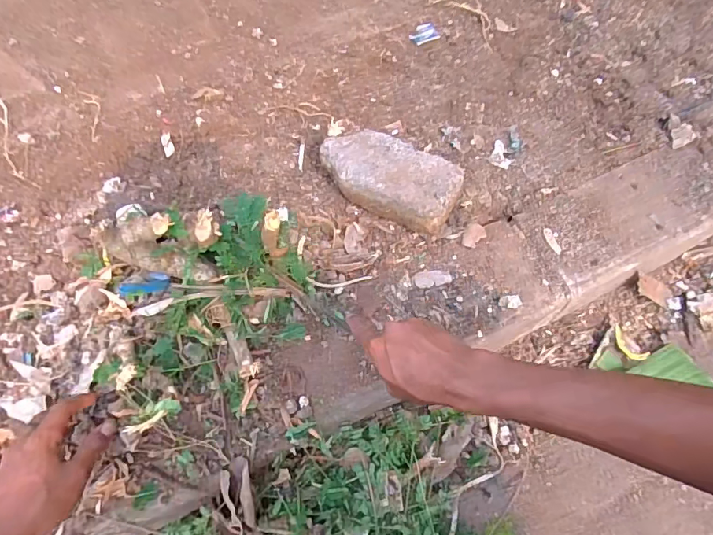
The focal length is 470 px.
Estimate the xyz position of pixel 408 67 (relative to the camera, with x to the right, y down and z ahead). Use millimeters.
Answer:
(101, -388, 907)

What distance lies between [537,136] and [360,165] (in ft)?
1.121

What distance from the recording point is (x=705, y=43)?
37.42 inches

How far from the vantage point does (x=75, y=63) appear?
2.808 feet

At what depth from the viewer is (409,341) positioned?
0.419 meters

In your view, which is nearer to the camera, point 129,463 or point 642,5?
point 129,463

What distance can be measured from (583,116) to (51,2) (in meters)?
1.043

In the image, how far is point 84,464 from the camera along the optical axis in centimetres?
40.3

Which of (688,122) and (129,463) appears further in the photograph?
(688,122)

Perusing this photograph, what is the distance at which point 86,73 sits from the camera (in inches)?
33.42

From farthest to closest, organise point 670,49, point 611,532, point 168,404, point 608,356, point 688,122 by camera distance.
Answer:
point 670,49 → point 688,122 → point 608,356 → point 611,532 → point 168,404

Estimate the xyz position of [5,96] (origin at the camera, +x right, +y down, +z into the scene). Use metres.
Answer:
(-0.606, -0.296, 0.809)

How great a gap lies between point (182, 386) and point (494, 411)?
0.362 metres

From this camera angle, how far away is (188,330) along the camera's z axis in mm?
558

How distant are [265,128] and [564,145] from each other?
1.636ft

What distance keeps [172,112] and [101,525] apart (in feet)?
2.043

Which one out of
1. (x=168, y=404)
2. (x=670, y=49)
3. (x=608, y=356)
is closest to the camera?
(x=168, y=404)

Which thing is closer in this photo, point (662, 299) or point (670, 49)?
point (662, 299)

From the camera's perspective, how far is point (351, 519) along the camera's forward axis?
53.8 cm

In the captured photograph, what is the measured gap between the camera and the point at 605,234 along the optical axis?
682 mm

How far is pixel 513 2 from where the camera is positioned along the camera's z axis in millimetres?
1013

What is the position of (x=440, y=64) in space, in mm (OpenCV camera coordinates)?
(162, -391, 903)

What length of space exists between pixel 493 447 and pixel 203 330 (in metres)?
0.406
